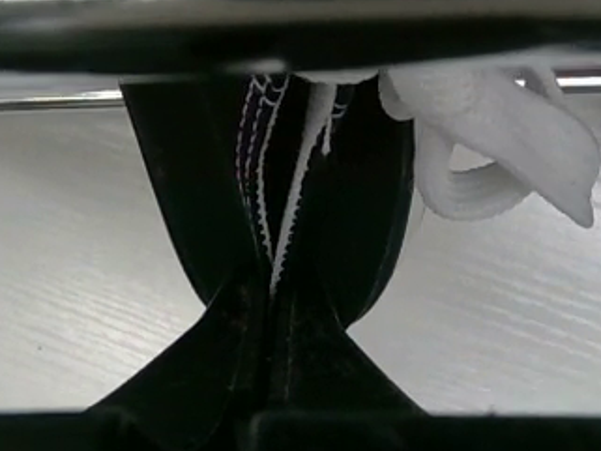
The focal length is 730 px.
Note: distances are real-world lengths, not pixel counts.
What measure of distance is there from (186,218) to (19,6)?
0.067 metres

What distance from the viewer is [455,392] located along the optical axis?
0.227 m

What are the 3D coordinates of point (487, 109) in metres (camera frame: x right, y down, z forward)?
(0.029, -0.018, 0.114)

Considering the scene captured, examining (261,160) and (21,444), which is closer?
(21,444)

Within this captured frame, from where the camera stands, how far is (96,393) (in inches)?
9.35

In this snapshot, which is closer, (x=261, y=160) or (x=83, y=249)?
(x=261, y=160)

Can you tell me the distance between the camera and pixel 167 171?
13.6 cm

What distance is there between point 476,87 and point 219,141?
0.151 ft

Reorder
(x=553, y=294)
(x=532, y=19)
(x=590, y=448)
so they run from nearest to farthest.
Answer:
1. (x=590, y=448)
2. (x=532, y=19)
3. (x=553, y=294)

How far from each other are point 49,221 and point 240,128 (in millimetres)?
123

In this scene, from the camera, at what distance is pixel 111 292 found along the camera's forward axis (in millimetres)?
232

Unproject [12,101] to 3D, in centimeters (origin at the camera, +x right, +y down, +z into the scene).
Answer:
(-8.9, -3.8, 22.5)

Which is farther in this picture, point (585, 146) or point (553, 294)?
point (553, 294)

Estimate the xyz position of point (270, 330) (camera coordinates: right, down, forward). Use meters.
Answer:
(-0.004, 0.015, 0.104)

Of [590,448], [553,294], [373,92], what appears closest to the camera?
[590,448]

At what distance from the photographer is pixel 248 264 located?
0.446 ft

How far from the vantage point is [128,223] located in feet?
0.746

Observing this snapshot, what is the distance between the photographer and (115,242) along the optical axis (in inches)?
9.01

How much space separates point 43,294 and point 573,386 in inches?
6.57

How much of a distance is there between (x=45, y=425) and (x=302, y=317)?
0.245ft

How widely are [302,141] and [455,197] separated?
0.111 feet

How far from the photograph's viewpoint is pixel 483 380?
22.5cm

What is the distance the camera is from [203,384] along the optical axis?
8.5cm
